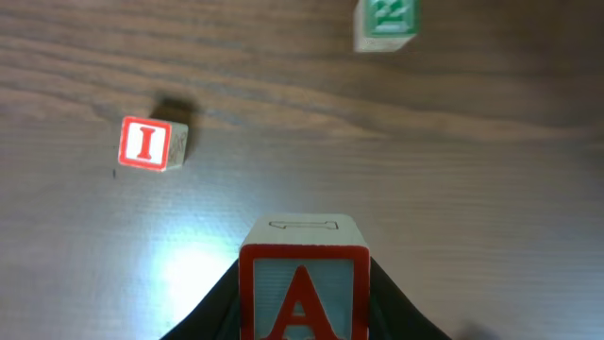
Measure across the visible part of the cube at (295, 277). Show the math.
Real size ≈ 3.1 cm
Endpoints: (239, 277), (368, 277)
Size in pixels = 368 - 239 = 129 px
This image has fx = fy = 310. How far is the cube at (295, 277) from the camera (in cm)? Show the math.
Distance from the camera = focal length · real size / size in pixels = 310 · 3.1 / 129 = 7.4 cm
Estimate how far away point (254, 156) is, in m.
0.217
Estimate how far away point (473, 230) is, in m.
0.223
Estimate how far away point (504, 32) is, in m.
0.209
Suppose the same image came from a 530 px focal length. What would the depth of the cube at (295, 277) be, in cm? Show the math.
Distance from the camera = focal length · real size / size in pixels = 530 · 3.1 / 129 = 12.7 cm
